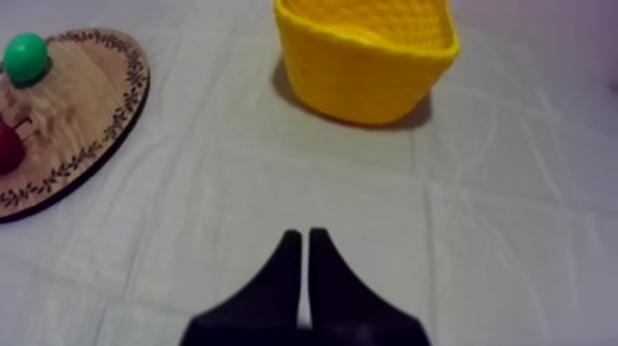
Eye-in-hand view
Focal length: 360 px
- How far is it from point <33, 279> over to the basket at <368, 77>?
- Approximately 33.0 cm
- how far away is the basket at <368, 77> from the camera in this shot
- Approximately 30.1 cm
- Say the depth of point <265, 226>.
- Approximately 27.6 cm
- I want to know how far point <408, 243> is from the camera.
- Approximately 28.7 cm
